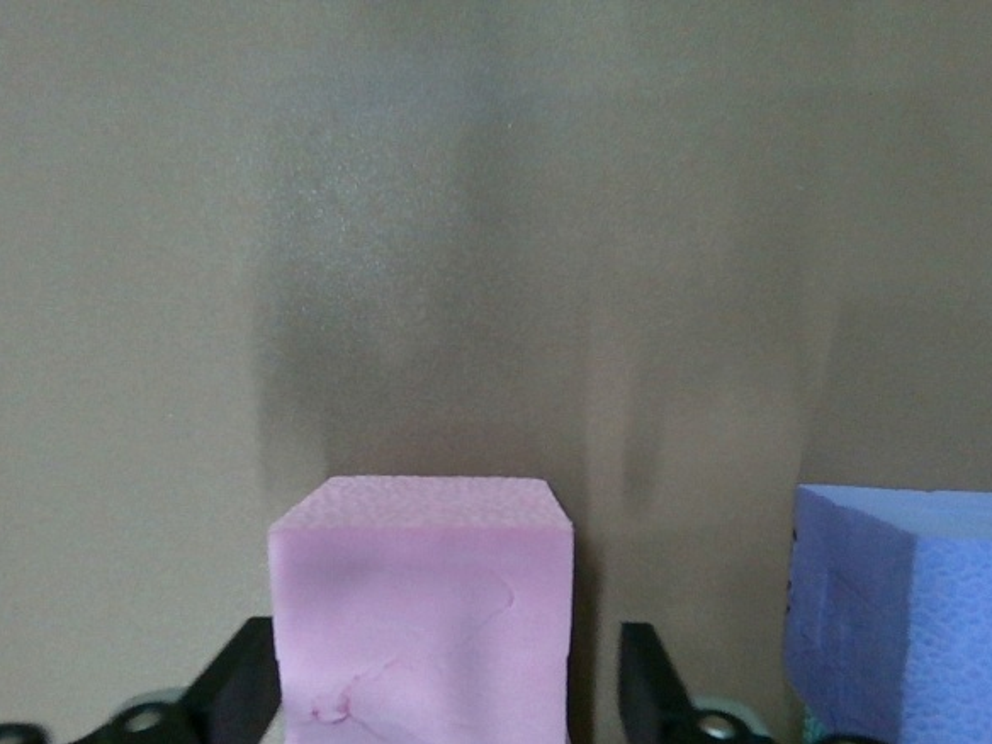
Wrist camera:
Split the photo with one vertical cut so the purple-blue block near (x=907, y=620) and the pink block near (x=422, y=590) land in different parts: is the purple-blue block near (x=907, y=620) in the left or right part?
right
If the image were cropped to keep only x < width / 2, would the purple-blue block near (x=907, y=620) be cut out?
yes
